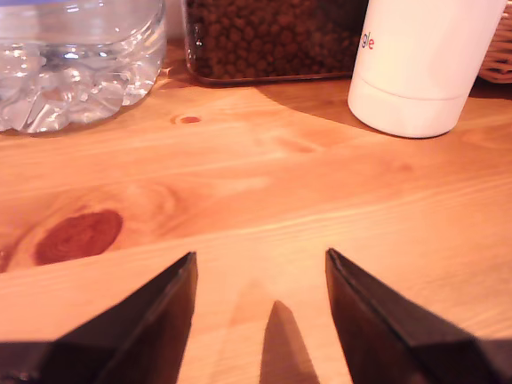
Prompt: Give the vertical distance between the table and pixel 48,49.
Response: 0.052 m

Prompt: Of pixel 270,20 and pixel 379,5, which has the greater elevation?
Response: pixel 379,5

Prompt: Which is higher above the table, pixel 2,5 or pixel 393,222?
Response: pixel 2,5

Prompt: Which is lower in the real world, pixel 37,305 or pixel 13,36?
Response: pixel 37,305

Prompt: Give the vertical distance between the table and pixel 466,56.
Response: 0.052 m

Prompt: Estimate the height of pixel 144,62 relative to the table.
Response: 0.030 m

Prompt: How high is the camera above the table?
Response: 0.134 m

